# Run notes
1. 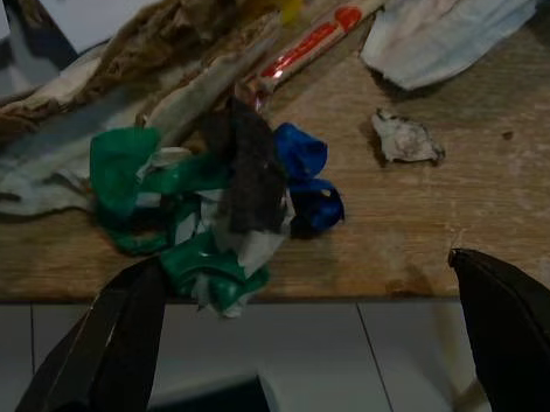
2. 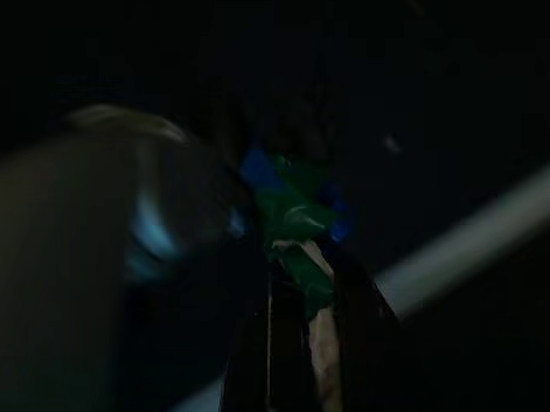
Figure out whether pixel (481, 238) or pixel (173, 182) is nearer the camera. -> Pixel (173, 182)
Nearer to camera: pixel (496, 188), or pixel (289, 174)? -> Pixel (289, 174)
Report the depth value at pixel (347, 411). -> Approx. 69 millimetres
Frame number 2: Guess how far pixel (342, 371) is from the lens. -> Approx. 72 millimetres
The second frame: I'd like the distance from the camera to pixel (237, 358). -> Approx. 77 millimetres
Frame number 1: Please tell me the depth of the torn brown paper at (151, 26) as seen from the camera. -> Approx. 128 millimetres
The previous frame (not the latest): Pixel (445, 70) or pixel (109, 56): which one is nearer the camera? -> Pixel (109, 56)
